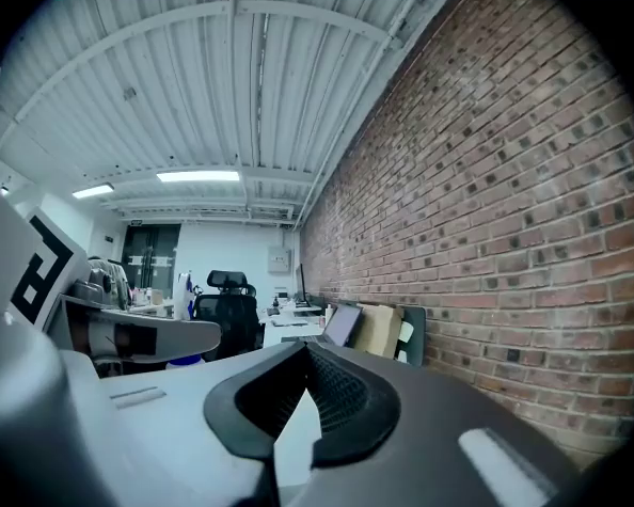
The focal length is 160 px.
**Hey, which is nearer the camera, pixel (x=217, y=208) or pixel (x=389, y=364)? Return JSON.**
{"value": "pixel (x=389, y=364)"}

**Depth estimate for pixel (x=184, y=186), please. (Unit: m) Return JSON.**
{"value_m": 2.33}

**distance from camera to pixel (x=319, y=126), in m? Return JSON.**
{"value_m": 1.61}

**Range to pixel (x=307, y=286), in m? Return JSON.**
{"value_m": 2.80}

**Find the distance between pixel (x=181, y=205) and the camera. (Unit: m) Return JSON.**
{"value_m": 2.87}

**please estimate depth for pixel (x=172, y=295)
(Unit: m) Return JSON.**
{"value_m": 2.90}

**how far is pixel (x=389, y=364) from pixel (x=181, y=205) in real life
(Unit: m) Return JSON.**
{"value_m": 4.28}

